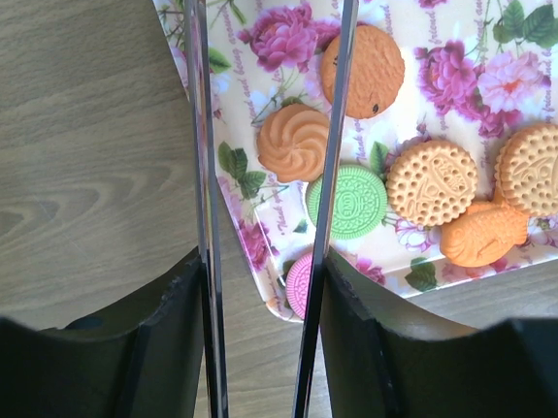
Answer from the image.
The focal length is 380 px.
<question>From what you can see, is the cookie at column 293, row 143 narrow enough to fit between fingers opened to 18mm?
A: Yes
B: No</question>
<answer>B</answer>
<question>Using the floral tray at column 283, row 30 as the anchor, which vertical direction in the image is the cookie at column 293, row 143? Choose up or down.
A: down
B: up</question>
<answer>A</answer>
